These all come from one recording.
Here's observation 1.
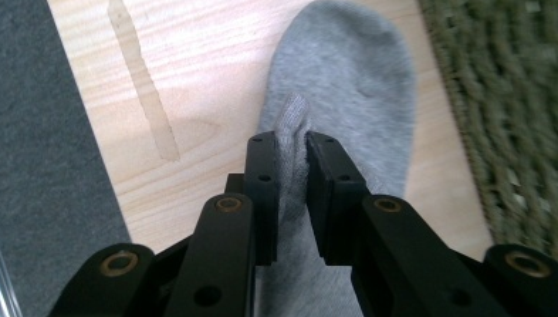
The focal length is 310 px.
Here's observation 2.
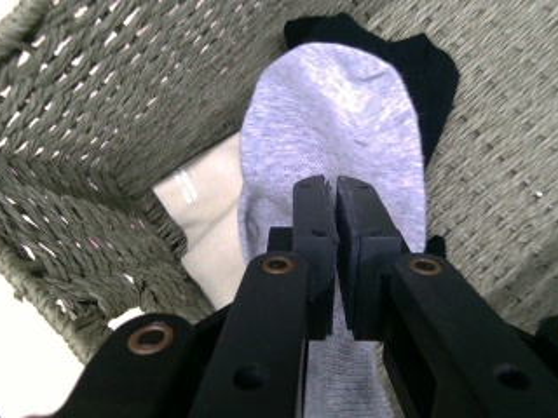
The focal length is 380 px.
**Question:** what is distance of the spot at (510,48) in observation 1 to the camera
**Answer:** Maybe 11.4 cm.

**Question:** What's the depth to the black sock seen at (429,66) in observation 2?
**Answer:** Roughly 20.0 cm from the viewpoint.

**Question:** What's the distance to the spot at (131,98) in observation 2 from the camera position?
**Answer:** Looks like 20.0 cm.

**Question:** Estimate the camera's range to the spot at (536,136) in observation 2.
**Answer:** About 20.6 cm from the camera.

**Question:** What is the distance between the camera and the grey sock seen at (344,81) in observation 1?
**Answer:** It's 14.3 cm away.

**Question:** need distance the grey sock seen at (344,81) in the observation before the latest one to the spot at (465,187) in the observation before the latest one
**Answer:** Roughly 8.2 cm in a straight line.

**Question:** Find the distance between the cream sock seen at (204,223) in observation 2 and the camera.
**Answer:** Estimated at 21.7 cm.

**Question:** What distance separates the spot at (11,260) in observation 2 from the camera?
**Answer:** Roughly 13.4 cm from the viewpoint.

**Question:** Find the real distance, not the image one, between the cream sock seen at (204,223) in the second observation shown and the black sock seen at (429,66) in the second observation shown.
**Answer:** I'd say 15.1 cm.

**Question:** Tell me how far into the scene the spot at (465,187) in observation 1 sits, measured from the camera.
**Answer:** 15.7 cm from the camera.

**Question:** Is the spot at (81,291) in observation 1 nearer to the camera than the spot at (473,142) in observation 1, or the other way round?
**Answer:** I'd say the spot at (81,291) in observation 1.

